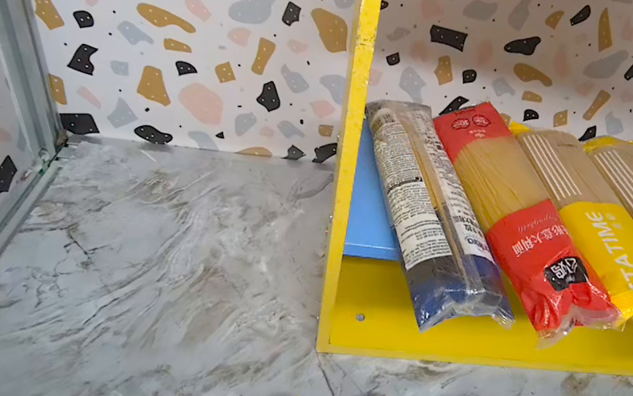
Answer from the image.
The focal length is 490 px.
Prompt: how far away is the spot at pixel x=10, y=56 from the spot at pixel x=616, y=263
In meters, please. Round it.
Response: 0.71

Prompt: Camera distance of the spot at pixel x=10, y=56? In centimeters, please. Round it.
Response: 67

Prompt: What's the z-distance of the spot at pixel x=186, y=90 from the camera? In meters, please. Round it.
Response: 0.72

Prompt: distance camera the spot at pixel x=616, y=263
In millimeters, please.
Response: 375

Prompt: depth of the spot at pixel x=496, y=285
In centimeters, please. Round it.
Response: 36

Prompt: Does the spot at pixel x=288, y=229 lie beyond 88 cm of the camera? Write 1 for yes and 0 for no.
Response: 0

